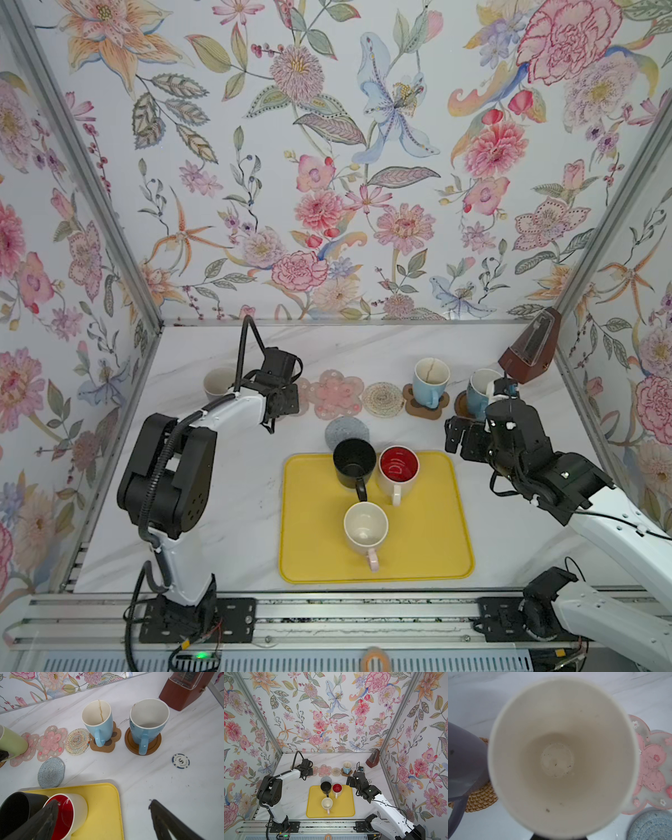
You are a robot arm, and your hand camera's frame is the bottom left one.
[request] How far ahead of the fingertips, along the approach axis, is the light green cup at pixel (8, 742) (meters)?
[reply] 0.252
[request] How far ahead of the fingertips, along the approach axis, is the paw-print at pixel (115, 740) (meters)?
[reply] 0.243
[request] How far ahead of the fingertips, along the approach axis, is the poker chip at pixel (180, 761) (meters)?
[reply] 0.156
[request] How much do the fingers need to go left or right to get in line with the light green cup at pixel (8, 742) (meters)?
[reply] 0.330 to the left
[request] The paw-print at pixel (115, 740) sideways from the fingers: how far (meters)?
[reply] 0.047 to the right
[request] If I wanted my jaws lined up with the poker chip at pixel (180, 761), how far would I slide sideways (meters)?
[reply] 0.218 to the right
